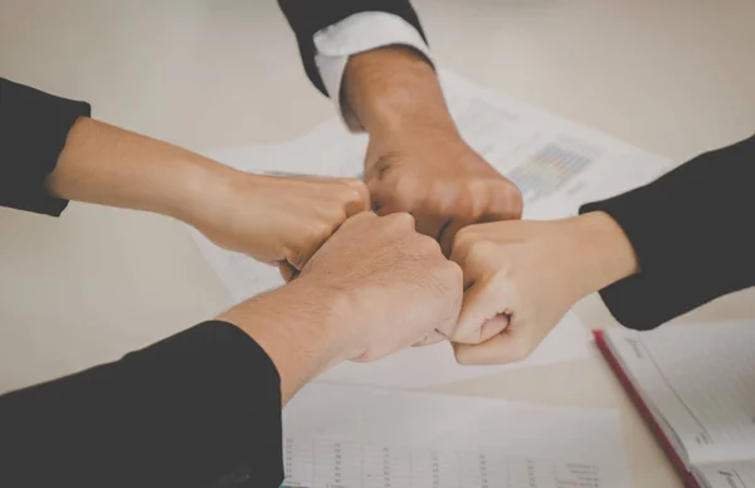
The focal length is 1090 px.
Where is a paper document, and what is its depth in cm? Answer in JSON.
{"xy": [502, 144], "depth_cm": 76.2}
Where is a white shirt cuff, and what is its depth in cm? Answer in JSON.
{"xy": [359, 43], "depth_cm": 68.1}
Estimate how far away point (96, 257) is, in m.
0.656
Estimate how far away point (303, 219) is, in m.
0.592
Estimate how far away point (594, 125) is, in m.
0.790
